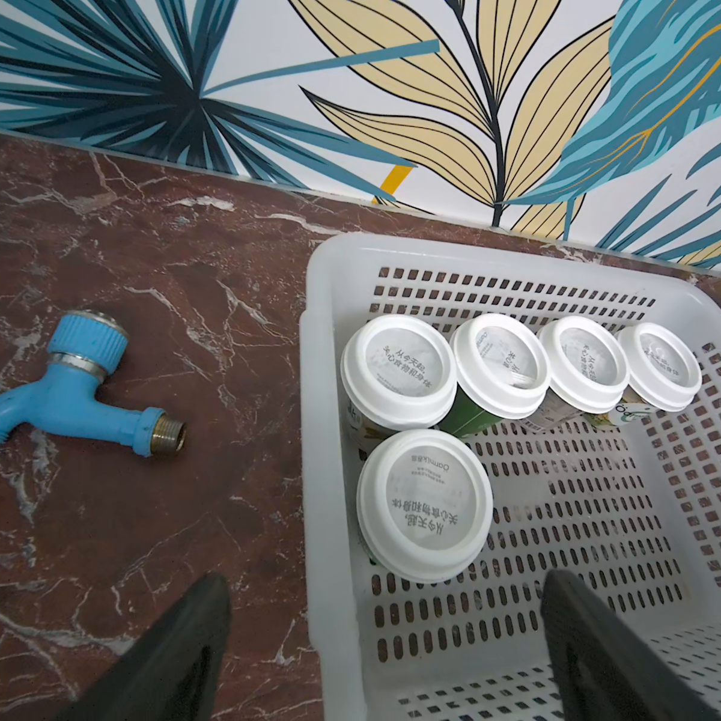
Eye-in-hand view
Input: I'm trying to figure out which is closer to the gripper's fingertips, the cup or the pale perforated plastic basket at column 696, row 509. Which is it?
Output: The cup.
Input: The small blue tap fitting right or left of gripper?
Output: Left.
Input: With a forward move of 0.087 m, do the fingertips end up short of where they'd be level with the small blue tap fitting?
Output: Yes.
